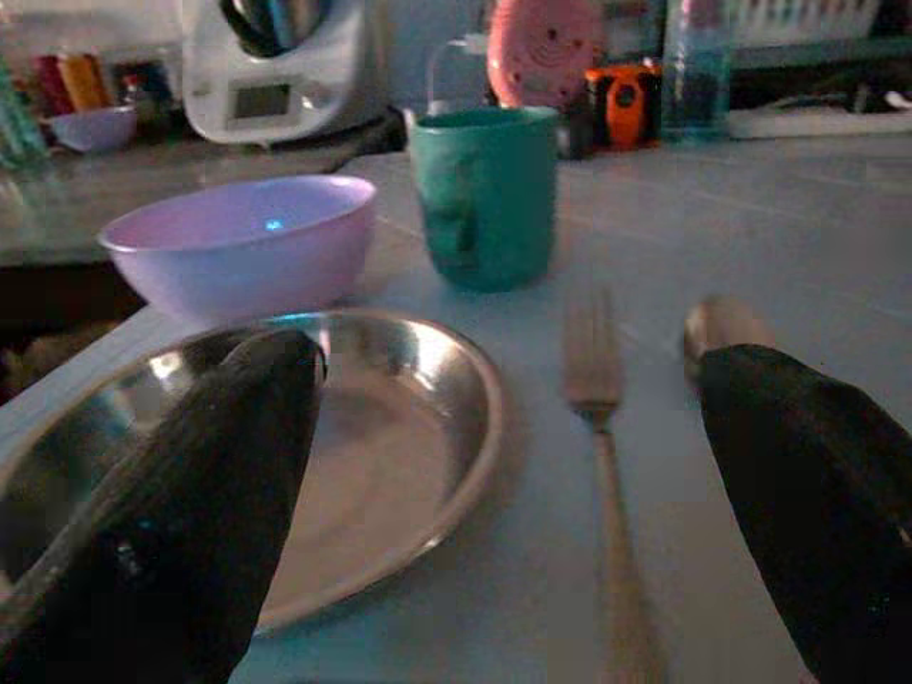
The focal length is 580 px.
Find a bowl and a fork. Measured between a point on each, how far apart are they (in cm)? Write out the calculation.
Bowl: at (232, 252), depth: about 24.2 cm
Fork: at (590, 345), depth: about 25.8 cm
Offset across the image: about 15.9 cm
Depth offset = 25.8 - 24.2 = 1.6 cm
Distance = sqrt(offset across the image^2 + depth offset^2) = sqrt(15.9^2 + 1.6^2) = 16.0 cm
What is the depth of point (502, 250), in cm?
30.1
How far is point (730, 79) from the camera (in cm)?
63.9
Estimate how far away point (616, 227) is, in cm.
41.0
